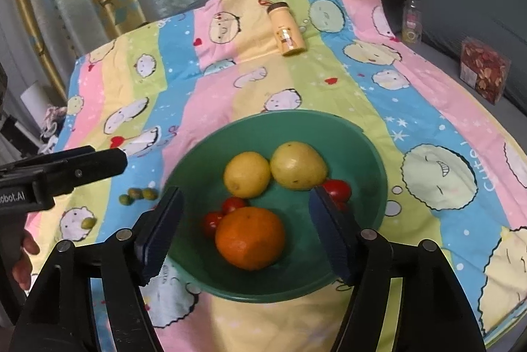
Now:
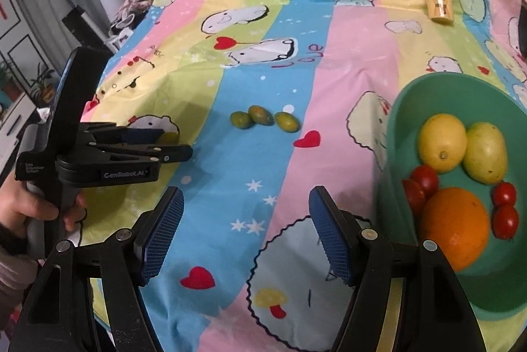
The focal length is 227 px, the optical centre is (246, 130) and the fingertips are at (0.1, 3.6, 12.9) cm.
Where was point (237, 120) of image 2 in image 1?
[122, 200]
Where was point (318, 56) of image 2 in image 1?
[172, 136]
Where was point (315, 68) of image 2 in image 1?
[163, 150]
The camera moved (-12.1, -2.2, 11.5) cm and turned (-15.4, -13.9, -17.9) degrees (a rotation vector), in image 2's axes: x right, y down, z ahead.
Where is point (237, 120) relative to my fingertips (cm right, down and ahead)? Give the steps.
Same point in image 1: (122, 200)
Lens distortion: too large to triangulate
Depth ≈ 25.9 cm
Right of the camera = (x - centre x) · depth / focal length = (237 - 246) · 25.9 / 227 = -1.0 cm
Down from the camera = (y - centre y) · depth / focal length = (120 - 130) · 25.9 / 227 = -1.1 cm
From the fingertips = (right, down, depth) - fingertips = (-1.0, -1.1, 25.9) - (0.1, 3.6, 12.9) = (-1.1, -4.7, 13.0) cm
Between the fingers? no
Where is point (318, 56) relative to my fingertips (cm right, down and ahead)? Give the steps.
Same point in image 1: (172, 136)
Lens distortion: too large to triangulate
Depth ≈ 30.3 cm
Right of the camera ≈ 10.4 cm
Down from the camera ≈ -10.6 cm
From the fingertips = (right, down, depth) - fingertips = (10.4, -10.6, 30.3) - (0.1, 3.6, 12.9) = (10.3, -14.2, 17.4) cm
Between the fingers? no
